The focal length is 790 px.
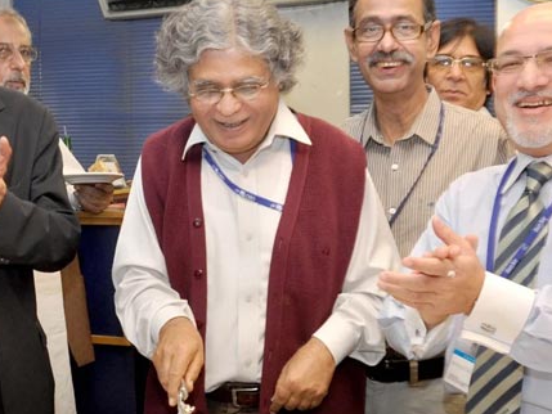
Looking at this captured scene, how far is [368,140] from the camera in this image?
2.28m

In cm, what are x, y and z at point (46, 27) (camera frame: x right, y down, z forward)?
(-182, -143, 620)

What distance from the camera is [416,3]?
2204mm

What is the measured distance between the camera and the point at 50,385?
2033mm

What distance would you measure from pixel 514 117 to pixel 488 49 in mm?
1693

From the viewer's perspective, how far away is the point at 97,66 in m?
6.12

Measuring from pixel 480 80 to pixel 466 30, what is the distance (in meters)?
0.27

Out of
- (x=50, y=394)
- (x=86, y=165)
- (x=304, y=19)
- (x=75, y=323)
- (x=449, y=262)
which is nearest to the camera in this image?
(x=449, y=262)

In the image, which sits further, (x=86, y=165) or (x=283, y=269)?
(x=86, y=165)

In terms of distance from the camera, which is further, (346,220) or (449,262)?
(346,220)

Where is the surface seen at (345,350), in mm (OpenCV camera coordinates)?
(154, 320, 1762)

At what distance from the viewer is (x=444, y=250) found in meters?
1.36

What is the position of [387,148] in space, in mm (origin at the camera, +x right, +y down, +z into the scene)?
(315, -165, 2234)

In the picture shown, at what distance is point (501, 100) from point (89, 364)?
239cm

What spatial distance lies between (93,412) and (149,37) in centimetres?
323

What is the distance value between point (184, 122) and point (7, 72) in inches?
72.6

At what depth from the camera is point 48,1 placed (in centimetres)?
615

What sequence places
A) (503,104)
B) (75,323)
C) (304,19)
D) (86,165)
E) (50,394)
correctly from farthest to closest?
(86,165)
(304,19)
(75,323)
(50,394)
(503,104)

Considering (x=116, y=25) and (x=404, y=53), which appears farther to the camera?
(x=116, y=25)

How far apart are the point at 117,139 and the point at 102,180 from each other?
3146mm

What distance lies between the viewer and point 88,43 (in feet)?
20.1

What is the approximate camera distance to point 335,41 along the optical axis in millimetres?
5302

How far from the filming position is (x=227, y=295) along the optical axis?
1794 millimetres
